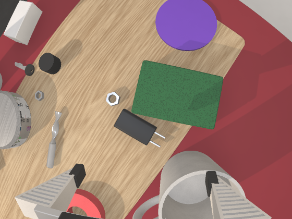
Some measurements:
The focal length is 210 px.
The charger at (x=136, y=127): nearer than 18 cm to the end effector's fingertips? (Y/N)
Y.
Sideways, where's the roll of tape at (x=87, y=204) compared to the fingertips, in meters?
Probably 0.089 m to the left.
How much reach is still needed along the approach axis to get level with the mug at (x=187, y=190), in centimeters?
Close to 7.1 cm.
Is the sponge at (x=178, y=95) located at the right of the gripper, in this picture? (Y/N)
Y.
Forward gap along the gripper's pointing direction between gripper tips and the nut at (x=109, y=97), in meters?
0.114 m.
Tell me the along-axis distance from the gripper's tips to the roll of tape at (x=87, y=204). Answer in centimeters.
Close to 4.4 cm.
